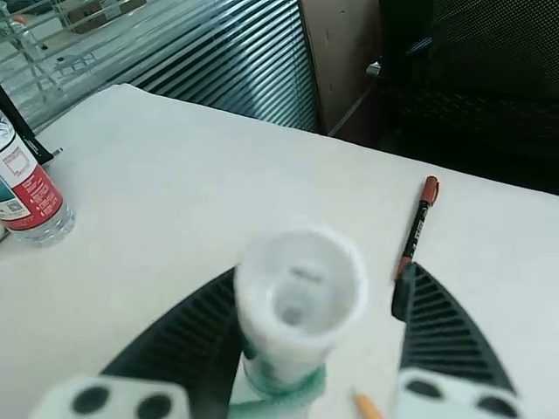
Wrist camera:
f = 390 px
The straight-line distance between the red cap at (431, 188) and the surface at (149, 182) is 32.7 cm.
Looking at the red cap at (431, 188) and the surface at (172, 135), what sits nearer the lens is the red cap at (431, 188).
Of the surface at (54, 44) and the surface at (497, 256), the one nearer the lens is the surface at (497, 256).
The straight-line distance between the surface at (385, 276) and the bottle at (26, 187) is 34.7 cm.
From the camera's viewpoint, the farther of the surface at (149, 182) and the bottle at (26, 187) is the surface at (149, 182).
